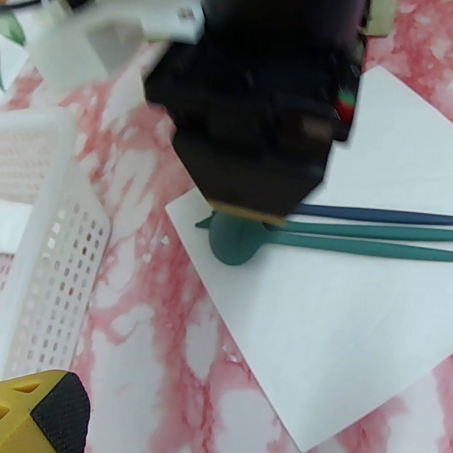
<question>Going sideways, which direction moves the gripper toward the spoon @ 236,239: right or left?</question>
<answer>Left</answer>
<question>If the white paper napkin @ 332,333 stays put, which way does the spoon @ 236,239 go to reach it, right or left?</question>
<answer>Right</answer>
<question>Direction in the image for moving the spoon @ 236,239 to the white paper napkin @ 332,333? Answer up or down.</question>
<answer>Down</answer>
